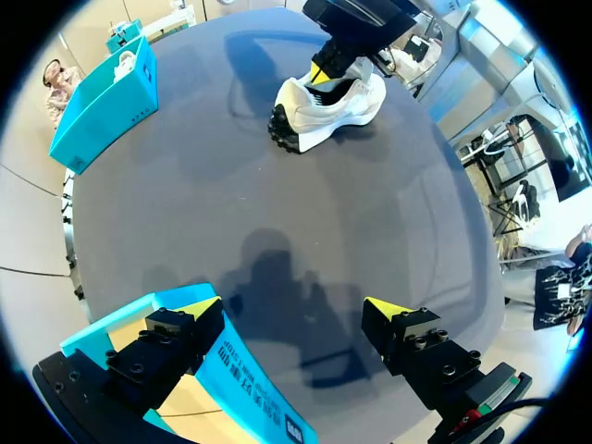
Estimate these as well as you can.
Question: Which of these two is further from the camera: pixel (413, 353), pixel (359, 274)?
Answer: pixel (359, 274)

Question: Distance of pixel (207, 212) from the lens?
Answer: 0.283m

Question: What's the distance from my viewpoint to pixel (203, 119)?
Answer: 0.316m

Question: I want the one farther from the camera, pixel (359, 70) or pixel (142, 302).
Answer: pixel (359, 70)

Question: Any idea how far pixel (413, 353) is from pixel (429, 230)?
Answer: 0.344m

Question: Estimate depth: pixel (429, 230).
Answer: 0.313m

